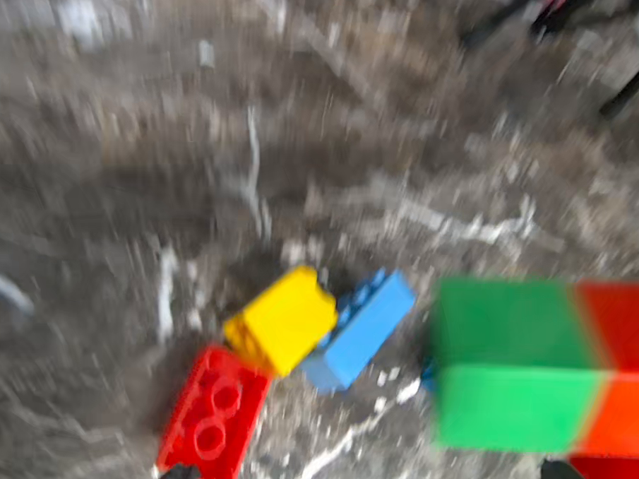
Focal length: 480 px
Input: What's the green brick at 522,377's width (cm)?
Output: 3.9 cm.
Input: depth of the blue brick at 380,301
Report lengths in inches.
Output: 10.0 in.
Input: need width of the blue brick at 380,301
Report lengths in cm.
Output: 2.6 cm.
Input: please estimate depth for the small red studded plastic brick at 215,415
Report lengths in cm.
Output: 20.5 cm.
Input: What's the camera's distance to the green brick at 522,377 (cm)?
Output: 11.4 cm.
